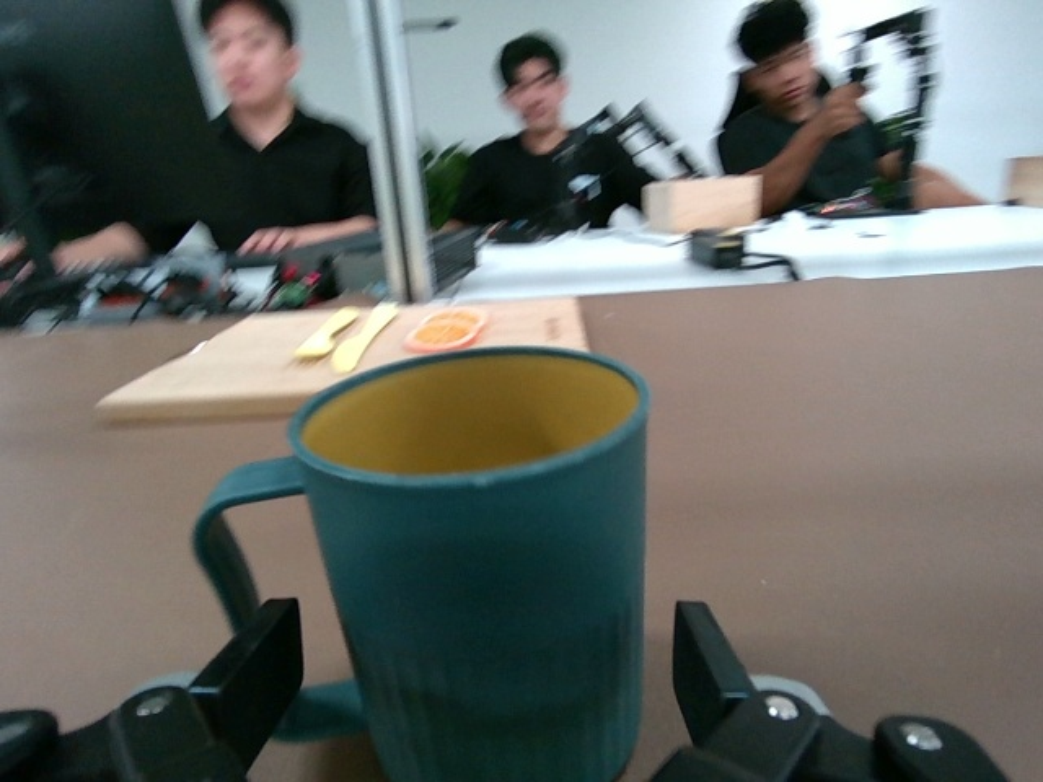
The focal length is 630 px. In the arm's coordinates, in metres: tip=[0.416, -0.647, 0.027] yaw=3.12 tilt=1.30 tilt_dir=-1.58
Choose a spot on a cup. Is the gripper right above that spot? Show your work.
Cup: at (468, 479)
Going straight down, the gripper lands at: (496, 729)
Gap right in the picture: about 0.004 m
Gap up in the picture: about -0.030 m (measured parallel to the ground, though from here the point appears above the landing spot)
Picture right, in the arm's axes = (cos(yaw), sin(yaw)) = (cos(3.12), sin(3.12)) = (-1.000, 0.022)
Picture up, in the arm's axes = (-sin(yaw), cos(yaw)) = (-0.022, -1.000)
Move = gap right * picture right + gap up * picture up = 0.004 * (-1.000, 0.022) + (-0.030) * (-0.022, -1.000) = (-0.003, 0.030) m
Target = tip + move = (0.416, -0.647) + (-0.003, 0.030) = (0.413, -0.617) m
Length of the move = sqrt((-0.003)^2 + 0.030^2) = 0.030 m
Lined up (within 0.02 m)? 0.030 >= 0.02, so no
